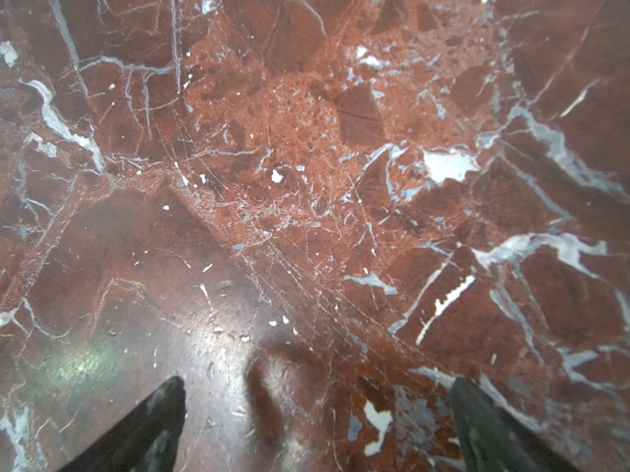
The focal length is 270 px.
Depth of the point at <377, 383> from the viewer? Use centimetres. About 10.4cm.
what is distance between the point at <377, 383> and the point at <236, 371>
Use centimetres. About 6.1cm.
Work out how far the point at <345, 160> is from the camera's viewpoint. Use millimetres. About 126mm.
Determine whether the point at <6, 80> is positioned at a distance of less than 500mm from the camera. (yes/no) Yes.
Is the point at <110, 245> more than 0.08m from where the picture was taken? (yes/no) Yes.
